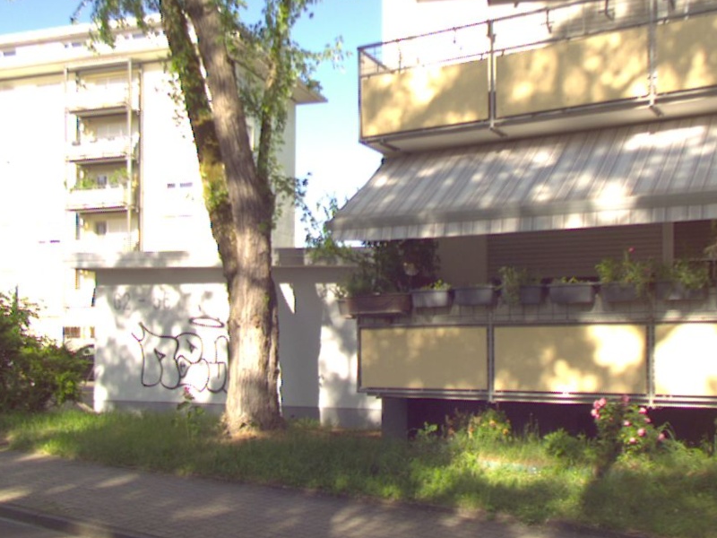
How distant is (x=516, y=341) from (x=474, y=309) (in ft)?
1.79

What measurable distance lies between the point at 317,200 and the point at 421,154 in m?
1.29

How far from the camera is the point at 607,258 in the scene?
10548 mm

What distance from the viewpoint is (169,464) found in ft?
32.3

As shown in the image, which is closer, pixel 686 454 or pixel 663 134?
pixel 686 454

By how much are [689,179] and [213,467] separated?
541 centimetres

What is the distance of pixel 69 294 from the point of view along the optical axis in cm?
5257

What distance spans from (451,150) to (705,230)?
117 inches

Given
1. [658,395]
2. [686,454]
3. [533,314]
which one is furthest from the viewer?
[533,314]

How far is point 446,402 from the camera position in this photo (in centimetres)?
1106

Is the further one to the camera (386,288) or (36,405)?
(36,405)

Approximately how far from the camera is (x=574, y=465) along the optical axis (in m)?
7.95

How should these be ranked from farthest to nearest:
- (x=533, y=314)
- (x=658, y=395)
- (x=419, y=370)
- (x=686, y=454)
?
(x=419, y=370), (x=533, y=314), (x=658, y=395), (x=686, y=454)

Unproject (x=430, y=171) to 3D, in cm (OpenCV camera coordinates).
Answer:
(77, -101, 977)

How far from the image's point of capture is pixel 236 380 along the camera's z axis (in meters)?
14.2

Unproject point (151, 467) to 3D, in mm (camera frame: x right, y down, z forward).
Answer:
(-2352, 2185, 9914)

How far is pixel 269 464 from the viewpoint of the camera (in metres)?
9.08

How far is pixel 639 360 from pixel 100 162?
152ft

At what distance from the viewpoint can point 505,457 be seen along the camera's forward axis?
8.38m

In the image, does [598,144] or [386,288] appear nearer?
[598,144]

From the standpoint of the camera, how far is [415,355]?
961cm

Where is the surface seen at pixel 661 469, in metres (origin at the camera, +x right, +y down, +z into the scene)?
(2.57, 1.66, 7.60)

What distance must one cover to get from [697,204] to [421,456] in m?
3.34
